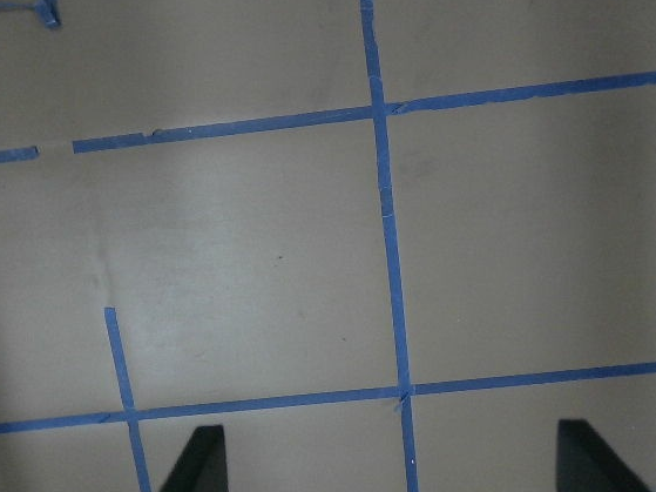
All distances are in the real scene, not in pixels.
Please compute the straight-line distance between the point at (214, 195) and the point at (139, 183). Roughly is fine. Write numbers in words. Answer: Six centimetres
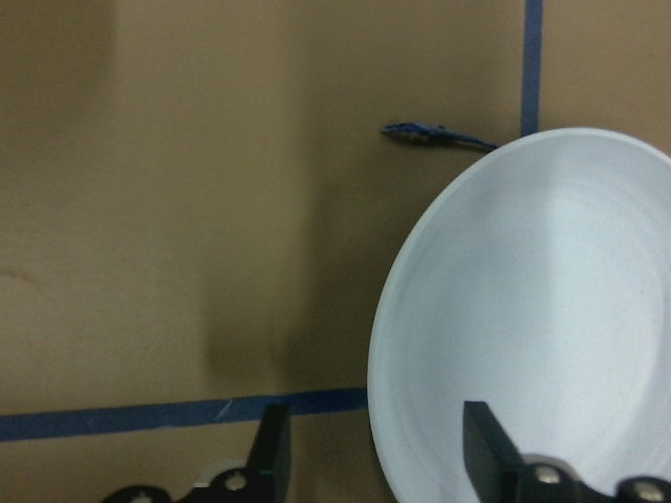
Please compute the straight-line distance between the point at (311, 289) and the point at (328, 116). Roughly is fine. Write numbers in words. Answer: Seven centimetres
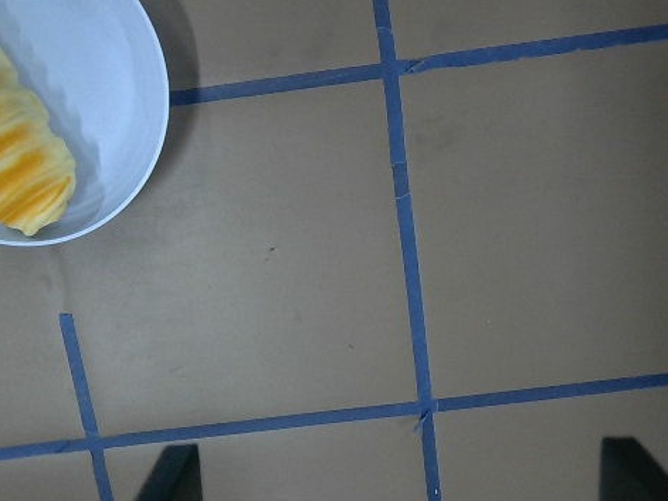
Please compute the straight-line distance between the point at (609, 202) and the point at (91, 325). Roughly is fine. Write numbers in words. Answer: Thirty-seven centimetres
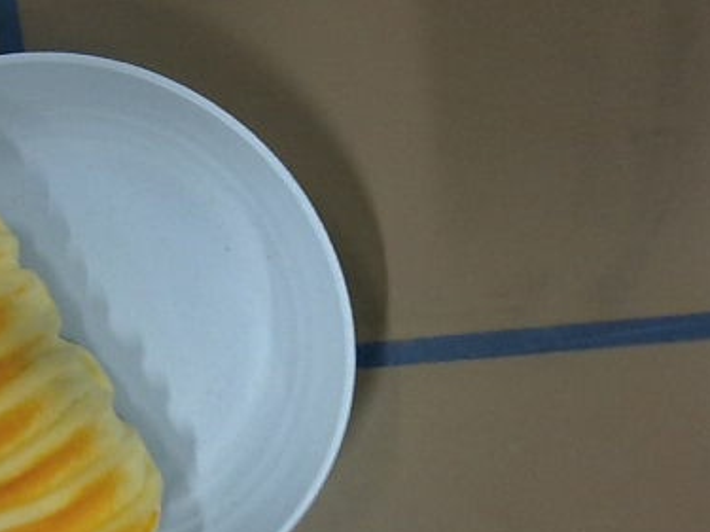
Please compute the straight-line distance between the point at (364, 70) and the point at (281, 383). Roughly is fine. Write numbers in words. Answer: Eleven centimetres
